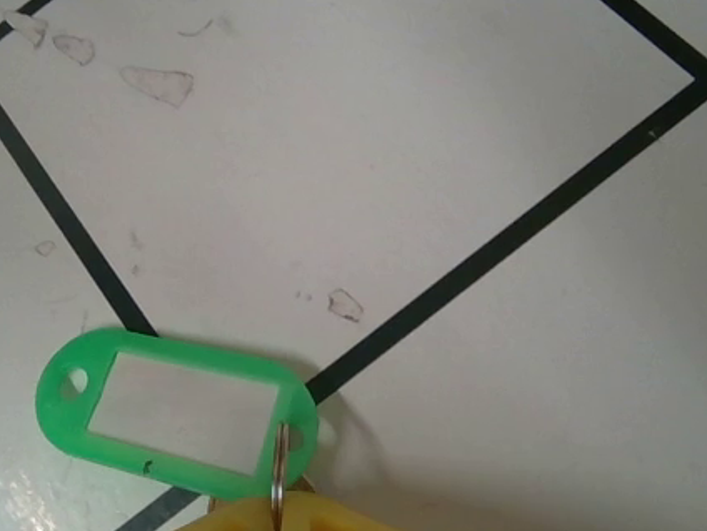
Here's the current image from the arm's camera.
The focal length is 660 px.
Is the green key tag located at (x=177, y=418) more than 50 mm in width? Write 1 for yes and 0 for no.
0

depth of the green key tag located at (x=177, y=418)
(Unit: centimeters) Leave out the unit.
10.9

